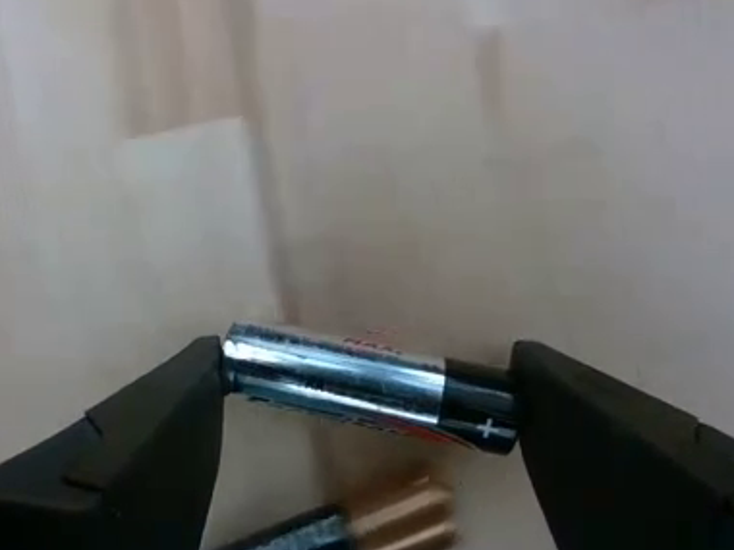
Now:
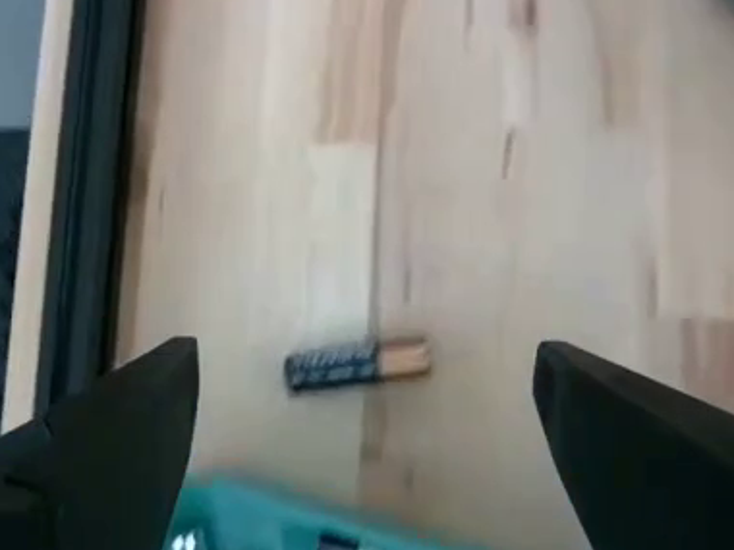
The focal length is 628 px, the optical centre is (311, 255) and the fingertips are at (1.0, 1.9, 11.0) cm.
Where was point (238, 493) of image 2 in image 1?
out of view
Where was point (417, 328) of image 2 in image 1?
[406, 457]
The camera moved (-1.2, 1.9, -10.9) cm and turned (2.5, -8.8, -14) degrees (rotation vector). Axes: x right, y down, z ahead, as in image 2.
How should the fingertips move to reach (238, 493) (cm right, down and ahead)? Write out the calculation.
Same point in image 1: out of view, so can't triangulate
Depth ≈ 21.1 cm
Right of the camera = (x − centre x) × depth ÷ focal length = (238 − 311) × 21.1 ÷ 628 = -2.5 cm
Down from the camera = (y − centre y) × depth ÷ focal length = (493 − 255) × 21.1 ÷ 628 = 8.0 cm
Offset = (right, down, depth) − fingertips = (-2.5, 8.0, 21.1) − (1.0, 1.9, 11.0) = (-3.5, 6.1, 10.1) cm
Between the fingers? no
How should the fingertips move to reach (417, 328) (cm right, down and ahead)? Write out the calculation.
Same point in image 1: (406, 457)
Lens distortion: small
With the camera's turn undone = (406, 457) rotated by (-2.5, 8.8, 14) degrees = (451, 524)
Shift in y = 524 − 328 = 196 px
Pixels from centre = 524 − 255 = 269 px
Depth = (focal length × move down − pixels from centre × move ahead) ÷ shift = (628 × 1.9 − 269 × (-10.9)) ÷ 196 = (1193.2 − (-2932.1)) ÷ 196 = 4125.3 ÷ 196 = 21.0 cm
Right of the camera = (x − centre x) × depth ÷ focal length = (417 − 311) × 21.0 ÷ 628 = 3.5 cm
Down from the camera = (y − centre y) × depth ÷ focal length = (328 − 255) × 21.0 ÷ 628 = 2.4 cm
Offset = (right, down, depth) − fingertips = (3.5, 2.4, 21.0) − (1.0, 1.9, 11.0) = (2.5, 0.5, 10.0) cm
Between the fingers? no
